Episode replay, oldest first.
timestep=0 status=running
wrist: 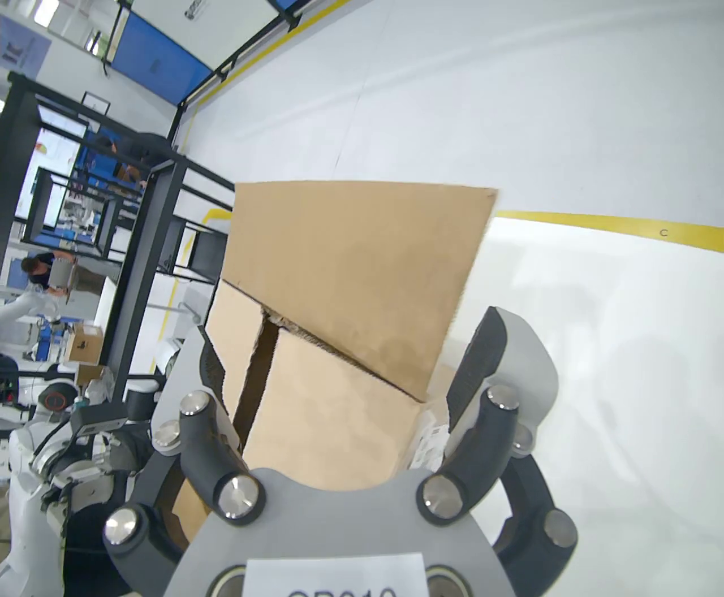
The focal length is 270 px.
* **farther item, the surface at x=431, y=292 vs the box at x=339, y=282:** box at x=339, y=282
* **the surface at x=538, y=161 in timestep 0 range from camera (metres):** 0.857
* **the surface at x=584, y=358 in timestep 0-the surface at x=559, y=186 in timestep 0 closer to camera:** surface at x=584, y=358 in timestep 0
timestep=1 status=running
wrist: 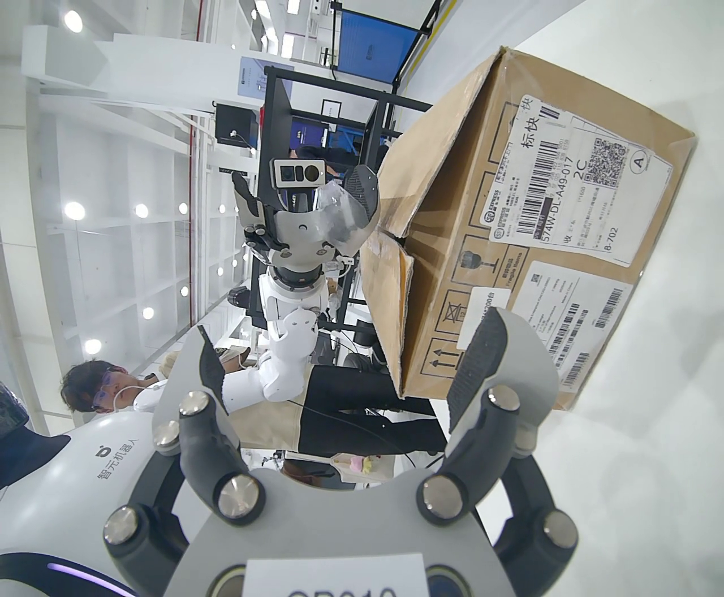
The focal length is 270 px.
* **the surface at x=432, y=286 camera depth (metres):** 0.198
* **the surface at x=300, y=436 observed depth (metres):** 0.952
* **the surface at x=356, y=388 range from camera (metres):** 1.050
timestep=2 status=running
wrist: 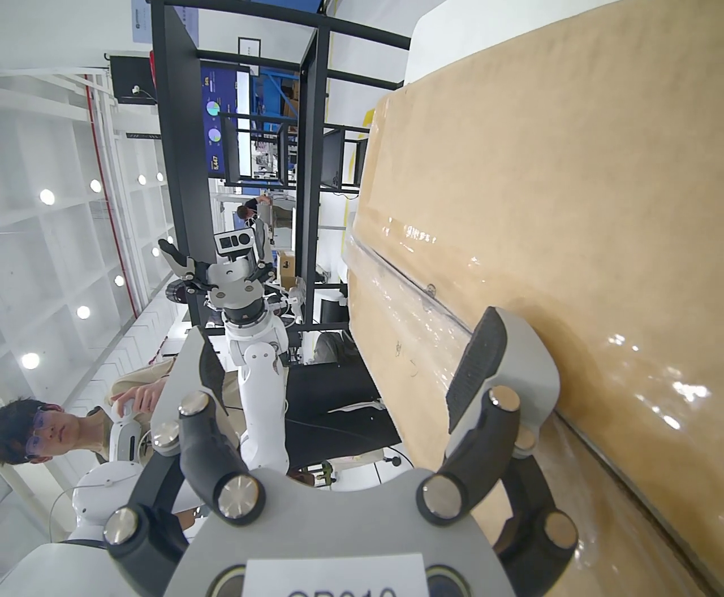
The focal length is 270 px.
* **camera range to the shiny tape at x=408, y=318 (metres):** 0.184
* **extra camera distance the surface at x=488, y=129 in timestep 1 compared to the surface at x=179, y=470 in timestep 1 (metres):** 0.088
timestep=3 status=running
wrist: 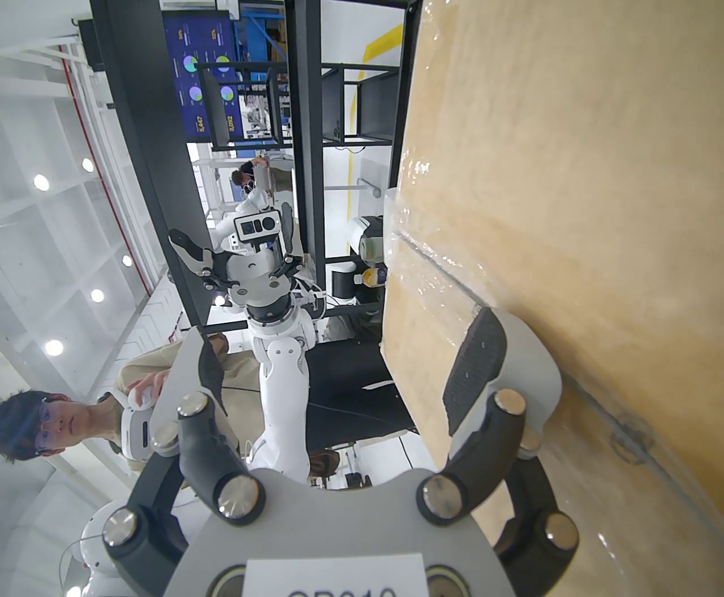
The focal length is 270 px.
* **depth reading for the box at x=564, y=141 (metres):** 0.075
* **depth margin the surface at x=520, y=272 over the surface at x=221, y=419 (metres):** 0.023
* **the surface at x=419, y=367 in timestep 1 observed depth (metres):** 0.214
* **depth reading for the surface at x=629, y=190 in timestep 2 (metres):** 0.071
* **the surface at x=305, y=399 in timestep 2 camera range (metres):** 0.893
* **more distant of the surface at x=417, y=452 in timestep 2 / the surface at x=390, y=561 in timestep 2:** surface at x=417, y=452 in timestep 2
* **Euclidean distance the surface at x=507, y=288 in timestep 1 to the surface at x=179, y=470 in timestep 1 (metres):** 0.206
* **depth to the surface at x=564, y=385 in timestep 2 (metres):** 0.085
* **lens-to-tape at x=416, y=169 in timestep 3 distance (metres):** 0.151
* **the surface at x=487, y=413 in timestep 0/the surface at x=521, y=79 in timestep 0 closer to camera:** surface at x=487, y=413 in timestep 0
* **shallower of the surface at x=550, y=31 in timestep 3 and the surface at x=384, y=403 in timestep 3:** surface at x=550, y=31 in timestep 3
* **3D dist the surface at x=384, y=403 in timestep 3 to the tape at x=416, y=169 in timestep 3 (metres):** 0.836
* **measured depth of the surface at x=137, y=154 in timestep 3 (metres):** 0.465
